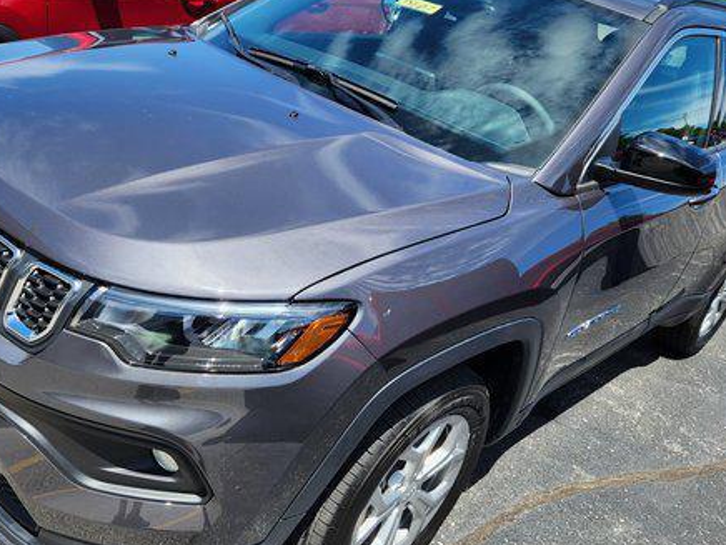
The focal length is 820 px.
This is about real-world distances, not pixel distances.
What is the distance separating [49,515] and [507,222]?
133cm

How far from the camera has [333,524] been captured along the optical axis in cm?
201

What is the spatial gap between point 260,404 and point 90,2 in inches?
137

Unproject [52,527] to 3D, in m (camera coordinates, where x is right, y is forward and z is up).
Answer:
(-0.67, 1.74, -0.55)

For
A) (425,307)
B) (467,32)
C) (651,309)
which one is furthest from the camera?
(651,309)

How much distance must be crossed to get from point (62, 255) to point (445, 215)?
36.8 inches

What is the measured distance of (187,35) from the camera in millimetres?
3118

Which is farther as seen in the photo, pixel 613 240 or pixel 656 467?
pixel 656 467

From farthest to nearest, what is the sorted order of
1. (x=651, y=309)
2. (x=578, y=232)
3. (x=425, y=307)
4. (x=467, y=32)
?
(x=651, y=309) > (x=467, y=32) > (x=578, y=232) > (x=425, y=307)

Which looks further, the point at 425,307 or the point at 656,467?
the point at 656,467

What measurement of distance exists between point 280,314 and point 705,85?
93.9 inches

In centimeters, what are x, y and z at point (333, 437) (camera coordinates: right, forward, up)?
(-7, 183, -37)

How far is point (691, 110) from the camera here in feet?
10.6

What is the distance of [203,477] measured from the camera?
1695 millimetres

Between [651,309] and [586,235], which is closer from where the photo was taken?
[586,235]

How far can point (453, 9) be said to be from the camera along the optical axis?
297 cm

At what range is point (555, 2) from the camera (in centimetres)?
290

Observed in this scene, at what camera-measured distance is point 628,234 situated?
274 cm

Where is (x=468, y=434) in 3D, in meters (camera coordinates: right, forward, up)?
(0.31, 2.42, -0.47)

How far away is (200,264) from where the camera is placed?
5.51 feet

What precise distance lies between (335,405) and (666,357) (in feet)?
11.3

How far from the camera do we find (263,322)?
66.6 inches

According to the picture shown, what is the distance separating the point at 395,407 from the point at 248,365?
0.49 meters
